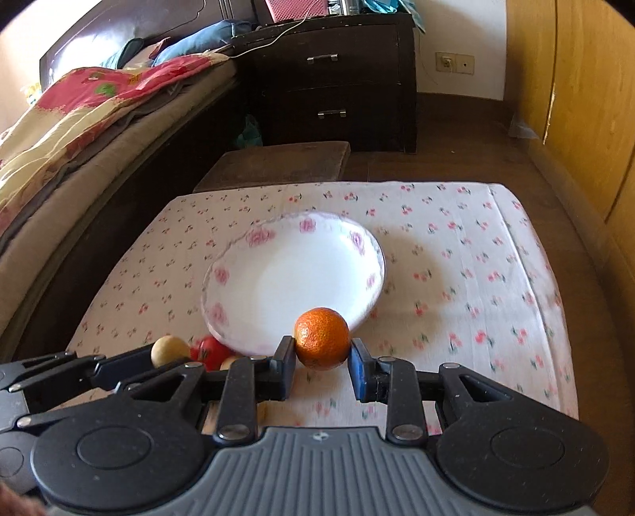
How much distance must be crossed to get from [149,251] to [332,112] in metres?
0.74

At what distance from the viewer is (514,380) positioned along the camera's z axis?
0.658ft

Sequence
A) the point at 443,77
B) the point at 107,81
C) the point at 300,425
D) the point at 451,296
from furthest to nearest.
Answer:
the point at 443,77 > the point at 107,81 > the point at 451,296 > the point at 300,425

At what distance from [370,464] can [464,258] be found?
29.5cm

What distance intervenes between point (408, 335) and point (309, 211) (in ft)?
0.60

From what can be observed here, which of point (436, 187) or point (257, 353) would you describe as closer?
point (257, 353)

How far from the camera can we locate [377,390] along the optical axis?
3.79 inches

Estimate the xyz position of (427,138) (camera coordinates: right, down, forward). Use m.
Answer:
(0.412, -0.530, 0.997)

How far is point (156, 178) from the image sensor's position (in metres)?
0.52

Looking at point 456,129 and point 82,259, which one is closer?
point 82,259

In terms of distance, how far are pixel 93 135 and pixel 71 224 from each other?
0.17 metres

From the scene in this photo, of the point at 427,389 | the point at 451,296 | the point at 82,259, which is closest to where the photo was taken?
the point at 427,389

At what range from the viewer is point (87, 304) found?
0.36 m

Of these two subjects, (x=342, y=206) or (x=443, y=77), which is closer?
(x=342, y=206)

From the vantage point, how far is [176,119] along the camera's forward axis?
55.2 cm

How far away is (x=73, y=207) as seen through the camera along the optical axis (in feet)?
1.10

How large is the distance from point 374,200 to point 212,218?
0.24 metres

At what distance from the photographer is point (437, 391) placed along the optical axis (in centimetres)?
8.4

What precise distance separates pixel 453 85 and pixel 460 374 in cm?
137.1

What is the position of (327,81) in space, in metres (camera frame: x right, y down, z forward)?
(0.021, -0.609, 0.781)

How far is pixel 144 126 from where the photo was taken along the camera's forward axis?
0.46m

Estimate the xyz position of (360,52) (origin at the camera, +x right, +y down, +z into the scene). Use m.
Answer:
(0.119, -0.665, 0.688)

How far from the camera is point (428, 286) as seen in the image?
0.930 feet
